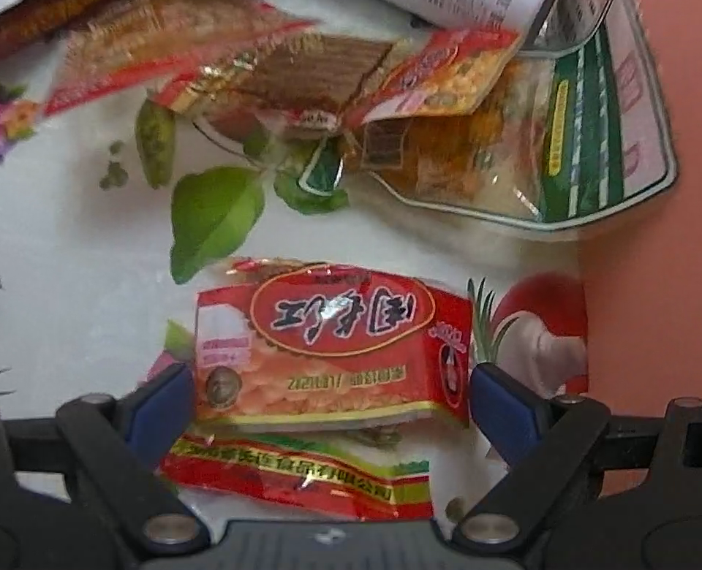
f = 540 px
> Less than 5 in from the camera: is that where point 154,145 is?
nope
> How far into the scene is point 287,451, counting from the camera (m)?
Around 0.150 m.
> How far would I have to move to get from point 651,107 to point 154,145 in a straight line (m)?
About 0.186 m apart.
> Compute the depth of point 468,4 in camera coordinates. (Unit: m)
Estimated at 0.220 m.
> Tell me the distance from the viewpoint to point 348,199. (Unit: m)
Roughly 0.202 m.
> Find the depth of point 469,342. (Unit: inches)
About 6.8 in from the camera.
